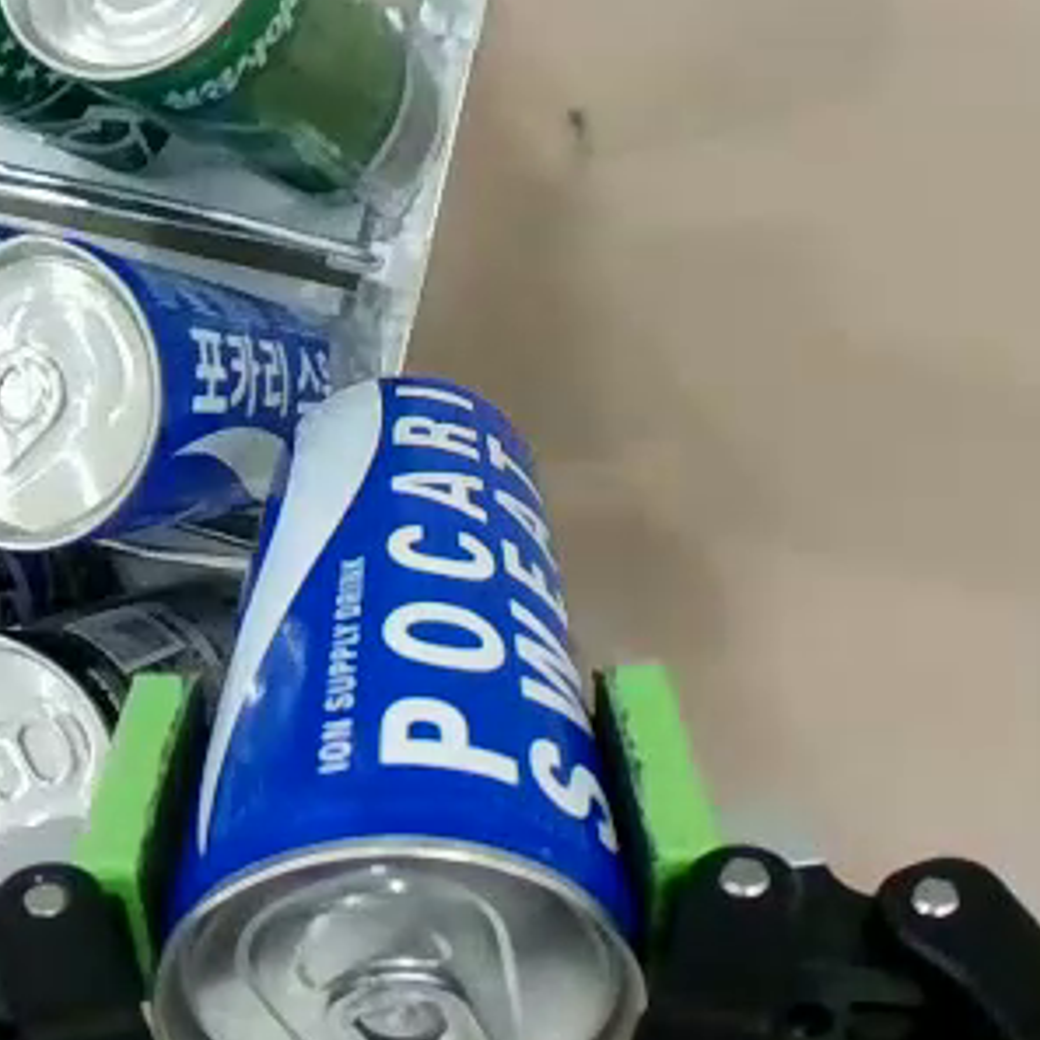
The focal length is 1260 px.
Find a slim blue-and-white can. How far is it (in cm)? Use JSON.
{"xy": [404, 908], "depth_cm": 10.6}
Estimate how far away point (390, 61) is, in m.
0.277
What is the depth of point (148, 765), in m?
0.125
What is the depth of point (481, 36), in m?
0.337
